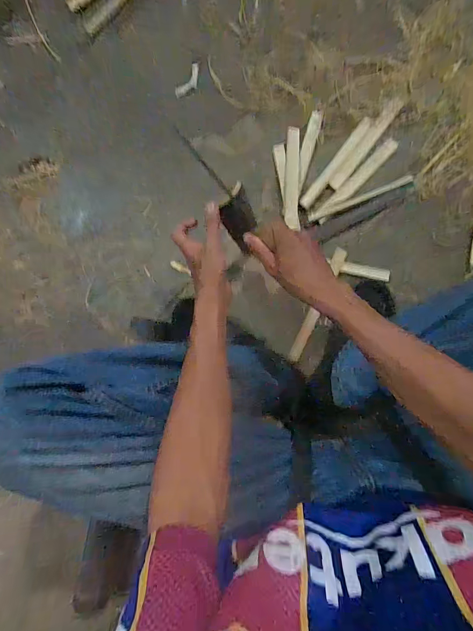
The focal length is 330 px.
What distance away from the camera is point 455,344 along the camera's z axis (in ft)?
1.36

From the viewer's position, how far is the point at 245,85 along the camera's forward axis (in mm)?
692

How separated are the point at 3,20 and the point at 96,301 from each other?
2.178ft

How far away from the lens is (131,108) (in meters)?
0.69

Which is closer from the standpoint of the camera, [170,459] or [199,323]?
[170,459]

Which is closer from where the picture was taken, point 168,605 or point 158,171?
point 168,605

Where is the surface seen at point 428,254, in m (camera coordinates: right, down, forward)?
(0.379, -0.120, 0.645)

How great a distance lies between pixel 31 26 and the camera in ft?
2.36

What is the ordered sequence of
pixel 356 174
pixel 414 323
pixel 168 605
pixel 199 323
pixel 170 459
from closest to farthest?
pixel 168 605 < pixel 170 459 < pixel 199 323 < pixel 414 323 < pixel 356 174

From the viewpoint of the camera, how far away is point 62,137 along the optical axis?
27.75 inches

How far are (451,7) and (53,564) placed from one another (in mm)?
1477

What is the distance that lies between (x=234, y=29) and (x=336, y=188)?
1.323 feet

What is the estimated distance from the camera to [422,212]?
0.65m

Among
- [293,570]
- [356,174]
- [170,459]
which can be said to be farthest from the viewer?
[356,174]

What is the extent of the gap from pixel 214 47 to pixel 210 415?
752 millimetres

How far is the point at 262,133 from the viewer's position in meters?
0.68

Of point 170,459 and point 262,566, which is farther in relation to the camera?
point 170,459

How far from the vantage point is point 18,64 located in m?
0.72

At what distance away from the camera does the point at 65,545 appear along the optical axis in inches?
30.95

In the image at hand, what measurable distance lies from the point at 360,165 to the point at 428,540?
0.63 m

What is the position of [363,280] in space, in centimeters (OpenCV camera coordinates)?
(25.4, -6.9, 65.3)

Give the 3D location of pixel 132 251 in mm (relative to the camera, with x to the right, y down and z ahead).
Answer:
(-222, -136, 698)

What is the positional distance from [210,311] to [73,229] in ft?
1.59
